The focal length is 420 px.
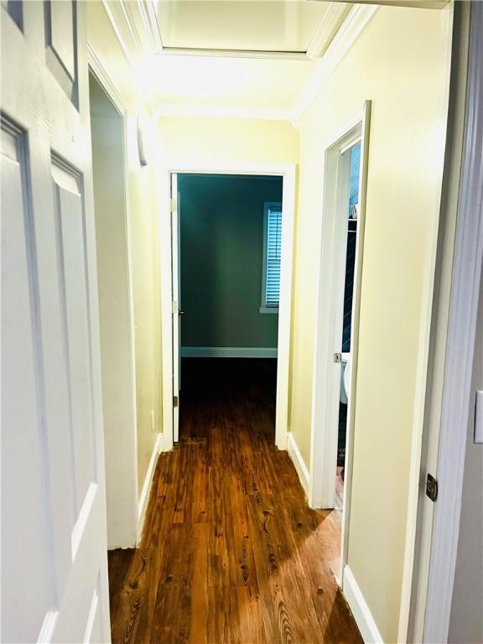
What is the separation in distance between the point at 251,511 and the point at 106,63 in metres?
2.30

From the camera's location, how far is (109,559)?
202cm

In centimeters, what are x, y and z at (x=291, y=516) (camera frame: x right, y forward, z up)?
(28, 240, -111)

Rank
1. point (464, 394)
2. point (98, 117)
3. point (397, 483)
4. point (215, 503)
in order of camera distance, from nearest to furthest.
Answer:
point (464, 394), point (397, 483), point (98, 117), point (215, 503)

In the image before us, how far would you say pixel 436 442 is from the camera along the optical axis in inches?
39.7

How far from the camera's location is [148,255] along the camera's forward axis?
8.49 feet

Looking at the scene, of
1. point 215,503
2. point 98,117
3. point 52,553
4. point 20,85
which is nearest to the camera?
point 20,85

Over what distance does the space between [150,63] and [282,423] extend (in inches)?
96.8

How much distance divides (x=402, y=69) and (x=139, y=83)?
4.60 feet

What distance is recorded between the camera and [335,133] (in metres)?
2.04

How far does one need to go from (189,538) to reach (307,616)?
0.72 meters

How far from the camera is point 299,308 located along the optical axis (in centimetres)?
287

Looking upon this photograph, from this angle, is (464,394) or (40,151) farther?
(464,394)

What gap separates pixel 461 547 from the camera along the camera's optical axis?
109cm

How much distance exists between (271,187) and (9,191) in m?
5.39

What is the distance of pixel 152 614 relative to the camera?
5.70ft

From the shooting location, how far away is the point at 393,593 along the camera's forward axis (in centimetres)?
138

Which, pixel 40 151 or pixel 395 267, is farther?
pixel 395 267

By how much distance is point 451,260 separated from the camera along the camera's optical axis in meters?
0.94

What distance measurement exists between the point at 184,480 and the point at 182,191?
386 cm

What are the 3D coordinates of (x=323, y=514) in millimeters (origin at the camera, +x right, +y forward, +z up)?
(470, 2426, -1107)

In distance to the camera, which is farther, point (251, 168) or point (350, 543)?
point (251, 168)

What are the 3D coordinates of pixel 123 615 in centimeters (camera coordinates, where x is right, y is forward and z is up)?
(-48, 172, -120)
